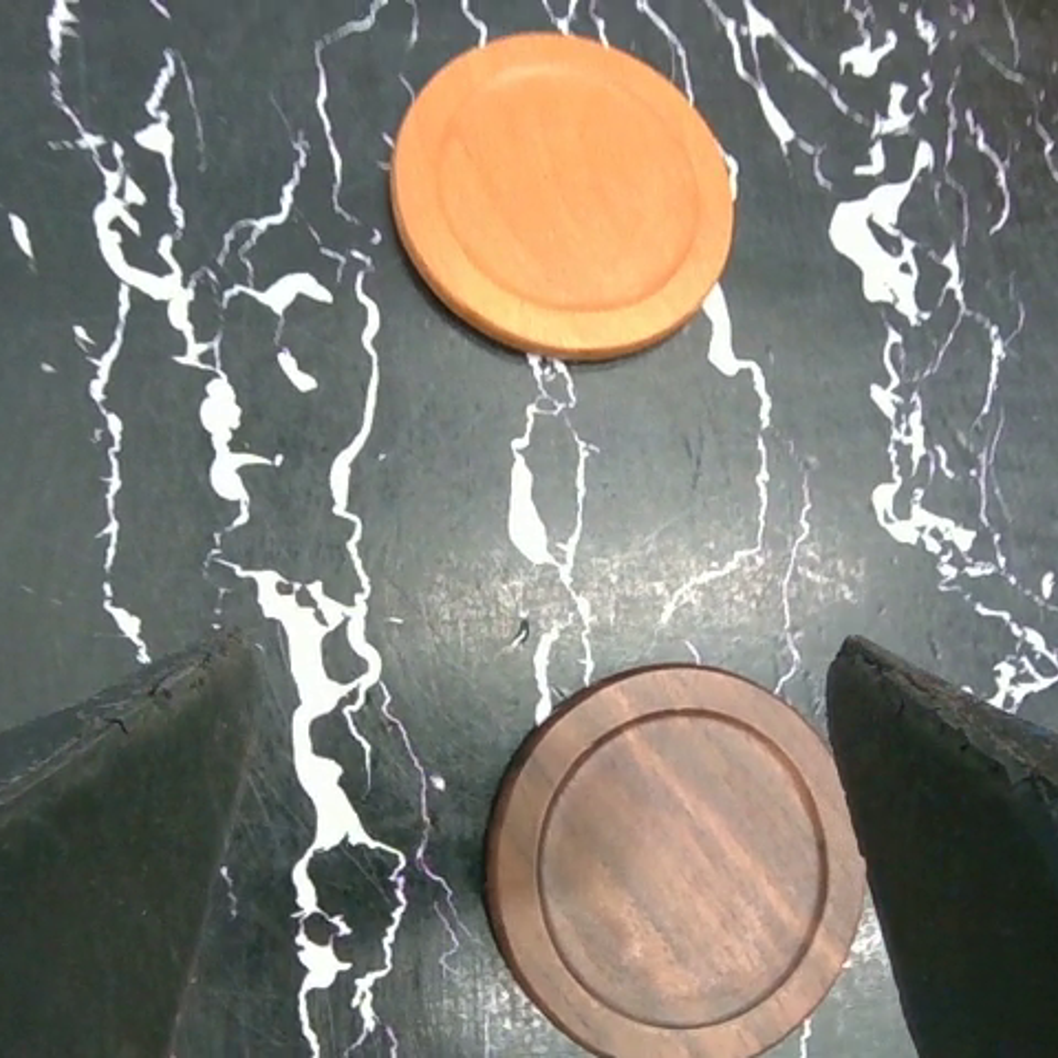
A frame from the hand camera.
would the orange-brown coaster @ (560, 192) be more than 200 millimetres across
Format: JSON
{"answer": false}
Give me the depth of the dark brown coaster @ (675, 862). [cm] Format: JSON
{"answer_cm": 21.5}
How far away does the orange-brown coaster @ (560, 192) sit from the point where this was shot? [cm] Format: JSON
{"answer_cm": 24.3}
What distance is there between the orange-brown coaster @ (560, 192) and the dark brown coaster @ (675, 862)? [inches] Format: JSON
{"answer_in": 6.5}
